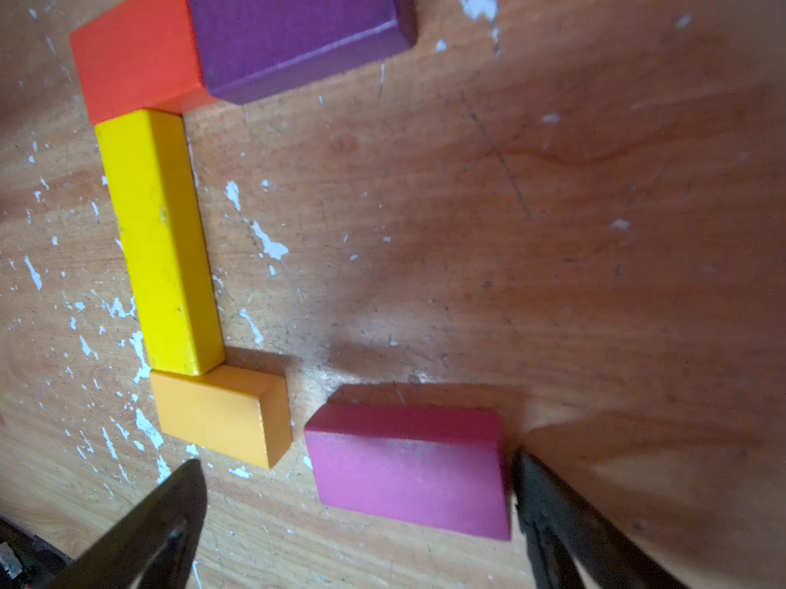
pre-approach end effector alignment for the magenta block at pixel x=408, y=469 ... 1.4 cm right, 0.1 cm up
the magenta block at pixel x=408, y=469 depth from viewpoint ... 9.5 cm
